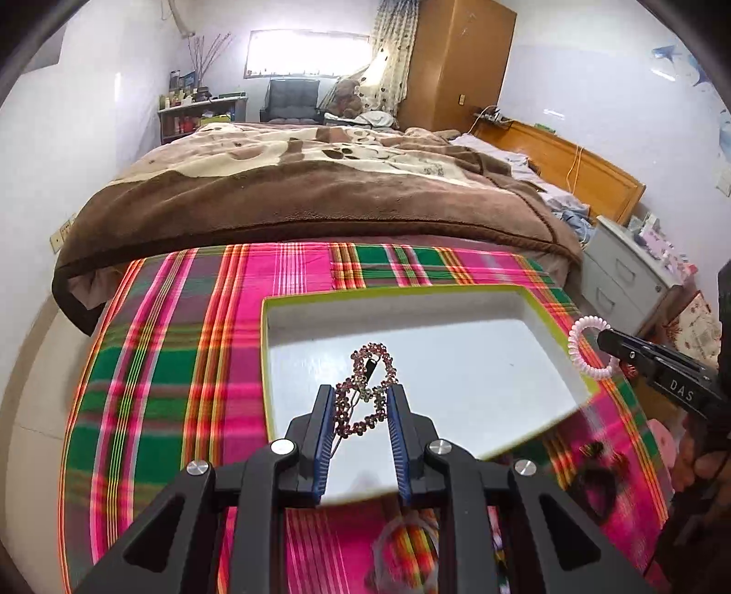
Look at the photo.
Prompt: How far is the surface at (533, 305) away from the surface at (193, 236)?
(A) 37.3 cm
(B) 99.0 cm
(C) 161.4 cm
(D) 60.8 cm
Response: D

Prompt: How far is the surface at (274, 238) away from the surface at (372, 88)?
(A) 248.9 cm
(B) 511.6 cm
Response: A

Prompt: How far is the surface at (541, 161) away from the surface at (462, 107)?
(A) 270.1 cm
(B) 82.3 cm
(C) 149.1 cm
Response: B

Prompt: Between the surface at (533, 305) and the surface at (462, 107), which is further from where the shot was taken?
(A) the surface at (533, 305)
(B) the surface at (462, 107)
Response: B

Prompt: Could you figure out which of the surface at (323, 152) and the surface at (274, 238) is farther away?
(A) the surface at (323, 152)
(B) the surface at (274, 238)
Response: A

Prompt: Is distance camera to the surface at (193, 236) smaller than 36 cm?
(A) No
(B) Yes
Response: A

Prompt: How far does the camera sit from the surface at (372, 88)?
(A) 405.2 cm
(B) 1416.9 cm
(C) 757.7 cm
(D) 216.7 cm
Response: D

Prompt: What is the distance between the camera and the surface at (541, 161)?
(A) 137.5 cm
(B) 267.9 cm
(C) 522.2 cm
Response: A

